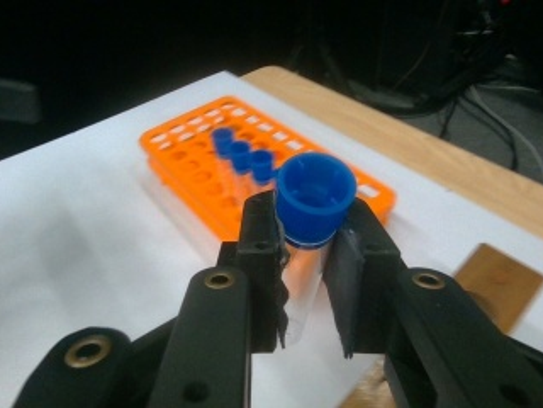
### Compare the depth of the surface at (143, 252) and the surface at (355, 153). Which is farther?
The surface at (355, 153)

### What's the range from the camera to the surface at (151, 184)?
403 millimeters

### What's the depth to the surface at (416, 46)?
1414 millimeters

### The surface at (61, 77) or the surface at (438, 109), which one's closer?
The surface at (61, 77)

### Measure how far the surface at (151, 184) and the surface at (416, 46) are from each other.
1353 millimeters

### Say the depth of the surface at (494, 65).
1806 millimeters

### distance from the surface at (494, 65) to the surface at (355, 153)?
1821 millimeters

